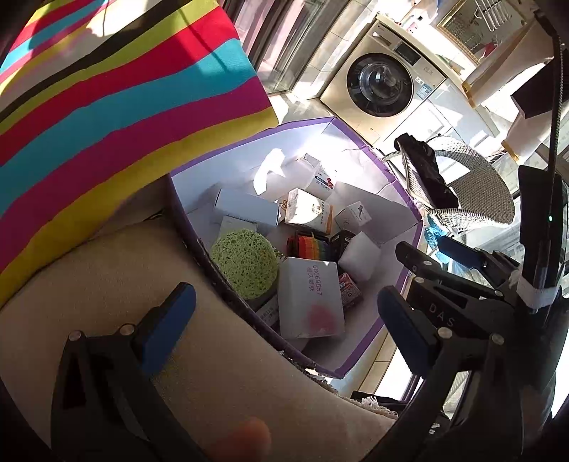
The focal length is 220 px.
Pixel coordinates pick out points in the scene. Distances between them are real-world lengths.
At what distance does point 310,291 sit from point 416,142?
0.979 m

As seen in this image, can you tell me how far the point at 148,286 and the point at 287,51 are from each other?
147.3 centimetres

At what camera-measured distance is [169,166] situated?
14.2cm

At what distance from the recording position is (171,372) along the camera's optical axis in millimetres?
74

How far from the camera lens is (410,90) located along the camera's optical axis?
107.7 cm

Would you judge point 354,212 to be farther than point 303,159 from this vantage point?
No

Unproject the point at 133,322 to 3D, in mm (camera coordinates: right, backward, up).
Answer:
(-77, -81, -50)

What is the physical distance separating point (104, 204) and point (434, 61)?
1.660 meters

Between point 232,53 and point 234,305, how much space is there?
0.892 ft

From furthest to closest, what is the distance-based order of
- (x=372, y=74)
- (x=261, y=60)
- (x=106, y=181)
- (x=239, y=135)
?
(x=372, y=74) > (x=261, y=60) > (x=239, y=135) > (x=106, y=181)

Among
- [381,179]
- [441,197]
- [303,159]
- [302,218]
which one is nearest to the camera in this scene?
[302,218]

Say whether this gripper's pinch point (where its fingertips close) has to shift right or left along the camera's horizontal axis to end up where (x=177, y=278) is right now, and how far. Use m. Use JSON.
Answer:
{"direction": "left", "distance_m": 0.072}

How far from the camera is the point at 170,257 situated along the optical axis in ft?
0.468

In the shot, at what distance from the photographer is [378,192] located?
38.4 centimetres

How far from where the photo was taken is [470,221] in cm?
60.6

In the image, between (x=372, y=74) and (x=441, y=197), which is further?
(x=372, y=74)

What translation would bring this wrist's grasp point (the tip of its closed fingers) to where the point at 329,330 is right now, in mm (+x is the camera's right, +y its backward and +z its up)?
(47, -90, -86)

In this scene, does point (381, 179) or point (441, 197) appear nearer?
point (381, 179)

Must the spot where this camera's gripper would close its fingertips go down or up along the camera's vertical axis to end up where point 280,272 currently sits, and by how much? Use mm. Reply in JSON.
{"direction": "down", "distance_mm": 25}

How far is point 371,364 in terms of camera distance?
77.5 cm

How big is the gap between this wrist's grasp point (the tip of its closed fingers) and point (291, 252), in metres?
0.183

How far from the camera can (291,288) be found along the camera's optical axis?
23.1cm

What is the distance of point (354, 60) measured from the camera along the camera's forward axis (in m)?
1.170

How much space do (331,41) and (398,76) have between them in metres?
0.495

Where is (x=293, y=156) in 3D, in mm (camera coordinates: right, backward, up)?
(11, -379, 117)

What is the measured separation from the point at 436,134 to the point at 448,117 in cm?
16.8

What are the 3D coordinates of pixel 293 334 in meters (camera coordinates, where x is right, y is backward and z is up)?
(0.006, -0.212, -0.120)
